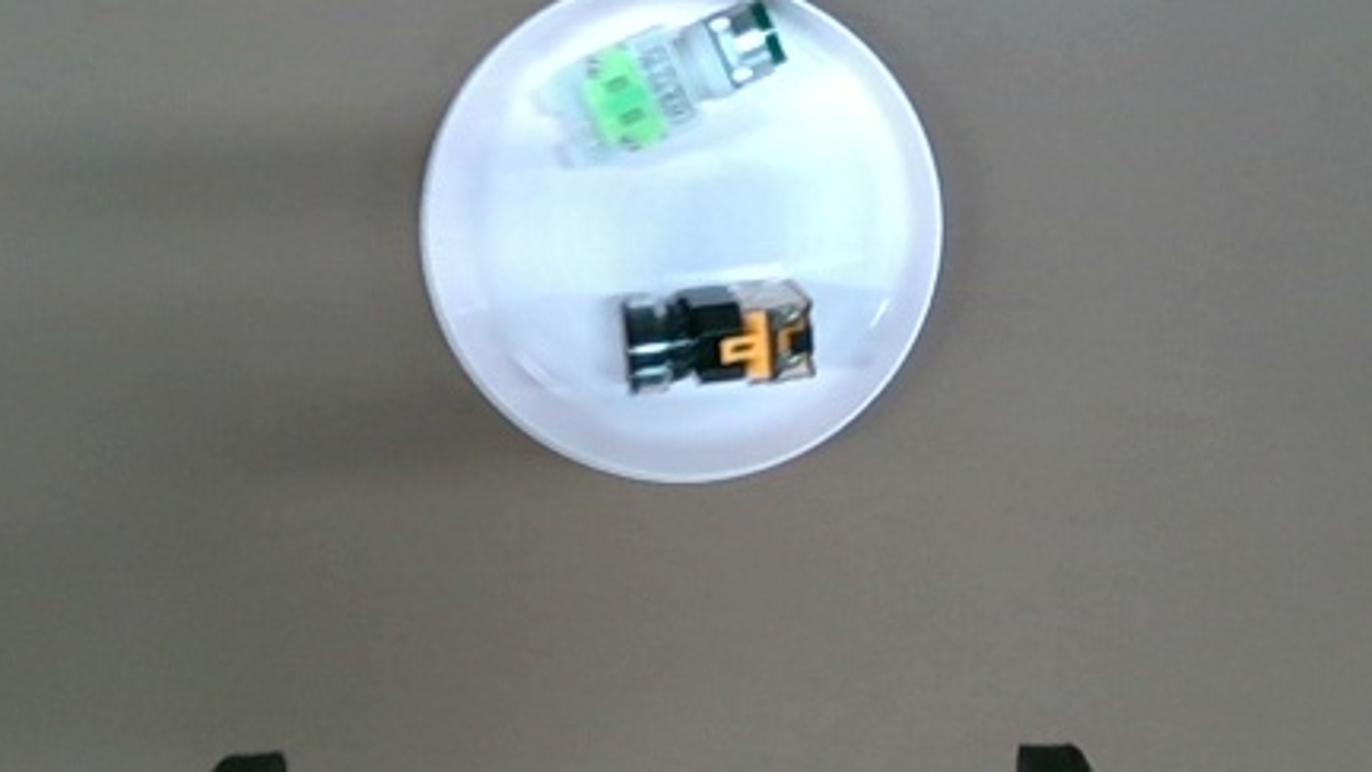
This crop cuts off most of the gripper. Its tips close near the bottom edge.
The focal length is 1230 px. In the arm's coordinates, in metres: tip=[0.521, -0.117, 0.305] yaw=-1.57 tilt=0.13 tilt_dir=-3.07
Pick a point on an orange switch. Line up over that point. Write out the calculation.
Orange switch: pixel (716, 338)
Going straight down, the gripper lands at: (688, 294)
Offset right in the picture ~ 0.010 m
Offset up in the picture ~ -0.011 m
Picture right, in the arm's axes = (cos(yaw), sin(yaw)) = (cos(-1.57), sin(-1.57)) = (0.001, -1.000)
Picture up, in the arm's axes = (-sin(yaw), cos(yaw)) = (1.000, 0.001)
Move = offset right * picture right + offset up * picture up = 0.010 * (0.001, -1.000) + (-0.011) * (1.000, 0.001) = (-0.011, -0.010) m
Goal = tip + move = (0.521, -0.117) + (-0.011, -0.010) = (0.510, -0.127) m
Length of the move = sqrt((-0.011)**2 + (-0.010)**2) = 0.015 m
Lined up already (within 0.02 m)? 0.015 < 0.02, so yes
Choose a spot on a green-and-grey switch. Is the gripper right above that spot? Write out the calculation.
Green-and-grey switch: pixel (659, 87)
Going straight down, the gripper lands at: (688, 294)
Offset right in the picture ~ -0.008 m
Offset up in the picture ~ 0.074 m
Picture right, in the arm's axes = (cos(yaw), sin(yaw)) = (cos(-1.57), sin(-1.57)) = (0.001, -1.000)
Picture up, in the arm's axes = (-sin(yaw), cos(yaw)) = (1.000, 0.001)
Move = offset right * picture right + offset up * picture up = -0.008 * (0.001, -1.000) + 0.074 * (1.000, 0.001) = (0.074, 0.008) m
Goal = tip + move = (0.521, -0.117) + (0.074, 0.008) = (0.595, -0.109) m
Length of the move = sqrt(0.074**2 + 0.008**2) = 0.074 m
Lined up (within 0.02 m)? 0.074 >= 0.02, so no
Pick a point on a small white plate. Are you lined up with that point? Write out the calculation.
Small white plate: pixel (506, 239)
Going straight down, the gripper lands at: (688, 294)
Offset right in the picture ~ -0.066 m
Offset up in the picture ~ 0.018 m
Picture right, in the arm's axes = (cos(yaw), sin(yaw)) = (cos(-1.57), sin(-1.57)) = (0.001, -1.000)
Picture up, in the arm's axes = (-sin(yaw), cos(yaw)) = (1.000, 0.001)
Move = offset right * picture right + offset up * picture up = -0.066 * (0.001, -1.000) + 0.018 * (1.000, 0.001) = (0.018, 0.066) m
Goal = tip + move = (0.521, -0.117) + (0.018, 0.066) = (0.539, -0.051) m
Length of the move = sqrt(0.018**2 + 0.066**2) = 0.068 m
Lined up (within 0.02 m)? 0.068 >= 0.02, so no
